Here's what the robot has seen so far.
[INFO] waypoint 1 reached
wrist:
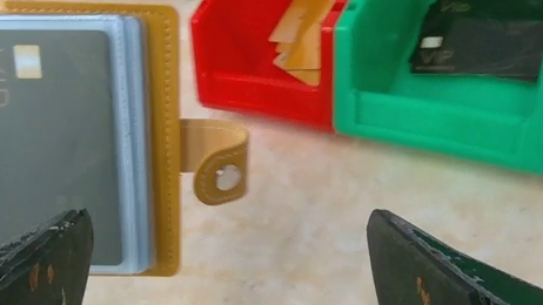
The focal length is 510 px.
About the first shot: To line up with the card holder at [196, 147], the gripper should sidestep left.
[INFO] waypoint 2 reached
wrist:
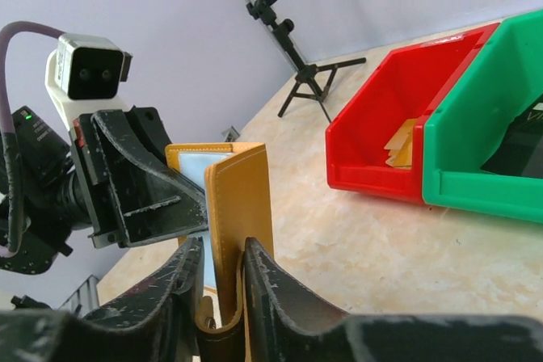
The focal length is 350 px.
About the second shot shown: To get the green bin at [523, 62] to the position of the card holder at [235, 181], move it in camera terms 10.6 in left, 4.7 in down and 7.1 in back.
